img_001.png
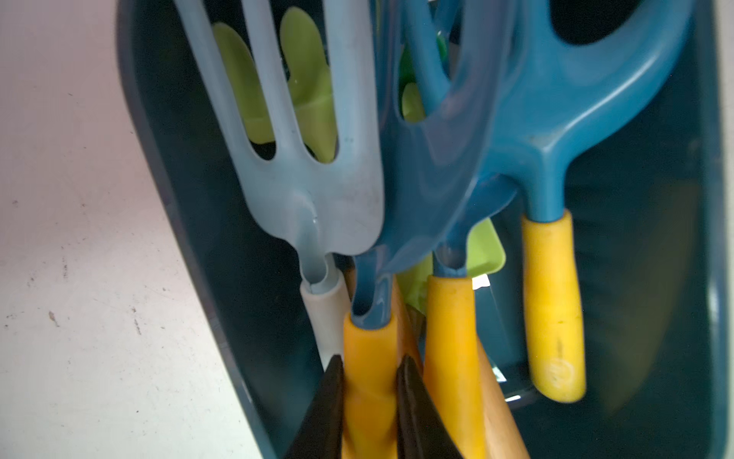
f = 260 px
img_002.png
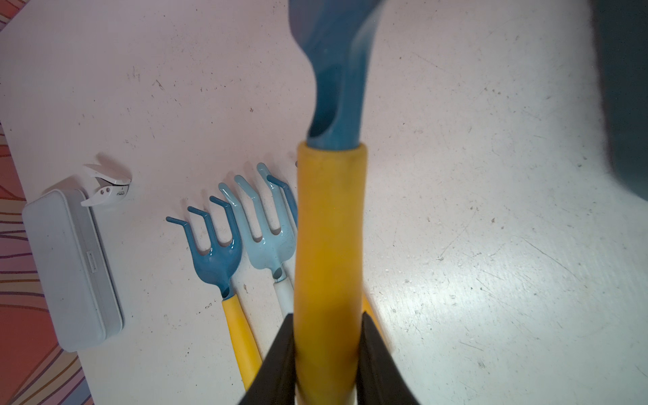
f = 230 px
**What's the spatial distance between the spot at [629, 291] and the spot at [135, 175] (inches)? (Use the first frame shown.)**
roughly 9.8 inches

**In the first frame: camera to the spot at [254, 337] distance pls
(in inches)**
roughly 3.9 inches

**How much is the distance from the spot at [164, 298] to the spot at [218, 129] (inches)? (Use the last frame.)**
roughly 8.7 inches

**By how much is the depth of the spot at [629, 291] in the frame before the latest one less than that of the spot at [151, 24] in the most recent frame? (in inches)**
6.9 inches

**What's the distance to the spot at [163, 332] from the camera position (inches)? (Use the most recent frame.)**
roughly 12.0 inches

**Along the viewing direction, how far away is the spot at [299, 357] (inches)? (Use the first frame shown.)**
roughly 4.8 inches

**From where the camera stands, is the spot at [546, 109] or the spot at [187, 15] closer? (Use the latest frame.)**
the spot at [546, 109]

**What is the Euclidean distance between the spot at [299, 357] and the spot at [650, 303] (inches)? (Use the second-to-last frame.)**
roughly 5.8 inches

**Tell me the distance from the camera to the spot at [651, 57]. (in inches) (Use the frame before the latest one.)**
roughly 2.8 inches

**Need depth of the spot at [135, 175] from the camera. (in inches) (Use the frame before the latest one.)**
roughly 5.8 inches

